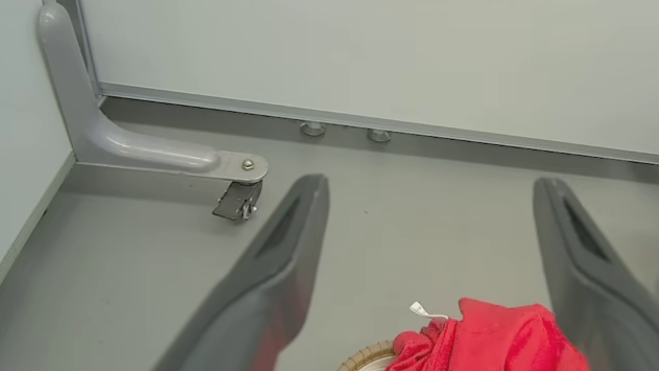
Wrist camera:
How far back from the lens is the spot at column 385, row 254? I need it in centimetres. Digits only.
Answer: 66.6
distance from the spot at column 292, row 364 to the spot at column 401, row 8? I need it in centimetres. Digits only.
Answer: 43.2
Is the spot at column 182, row 237 nearer than 160 cm to the camera or not? True or false?
Answer: True
Estimate, in the real 3D scene, the distance from the spot at column 78, row 80 to the spot at column 587, row 295. I need it in centimetres. Digits only.
Answer: 58.9
How far is the spot at column 401, row 8 from me, looking through this camera? I need it in centimetres. Digits only.
Answer: 61.8
what is distance of the spot at column 587, row 295 to the camera
I need it in centimetres. Digits only.
Answer: 7.4
depth of the spot at column 78, row 80
I need it in centimetres. Digits only.
Answer: 56.7
Tell me the distance from the viewpoint to the spot at column 292, row 364. I need it in centimetres. Digits only.
Answer: 55.4
